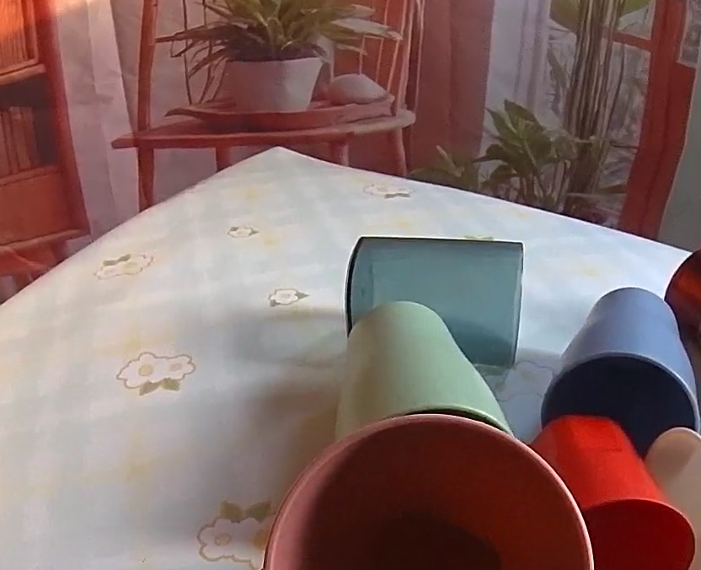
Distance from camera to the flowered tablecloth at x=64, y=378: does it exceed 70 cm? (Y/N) N
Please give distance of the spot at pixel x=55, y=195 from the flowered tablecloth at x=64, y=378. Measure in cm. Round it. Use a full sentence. The spot at pixel x=55, y=195 and the flowered tablecloth at x=64, y=378 sit about 65 cm from each other.
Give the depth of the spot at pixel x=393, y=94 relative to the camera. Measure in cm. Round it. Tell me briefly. The depth of the spot at pixel x=393, y=94 is 90 cm.
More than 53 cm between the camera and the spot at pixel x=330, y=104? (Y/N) Y
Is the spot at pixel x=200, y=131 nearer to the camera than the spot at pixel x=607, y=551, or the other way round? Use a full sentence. Of the spot at pixel x=607, y=551 and the spot at pixel x=200, y=131, the lower depth value goes to the spot at pixel x=607, y=551.
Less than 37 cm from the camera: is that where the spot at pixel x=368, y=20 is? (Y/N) N
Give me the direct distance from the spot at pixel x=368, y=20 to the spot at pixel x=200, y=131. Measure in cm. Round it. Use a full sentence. The actual distance between the spot at pixel x=368, y=20 and the spot at pixel x=200, y=131 is close to 28 cm.
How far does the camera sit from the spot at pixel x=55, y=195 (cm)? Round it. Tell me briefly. The depth of the spot at pixel x=55, y=195 is 88 cm.
